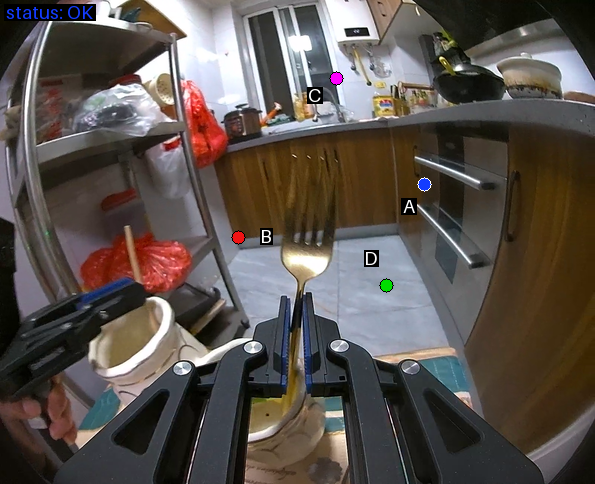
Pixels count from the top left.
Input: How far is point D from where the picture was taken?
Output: ~108.7 cm.
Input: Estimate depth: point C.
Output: ~157.7 cm.
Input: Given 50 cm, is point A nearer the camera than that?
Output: No.
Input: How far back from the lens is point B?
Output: ~172.8 cm.
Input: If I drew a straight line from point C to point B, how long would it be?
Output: ~160.8 cm.
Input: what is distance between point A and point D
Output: ~52.9 cm.
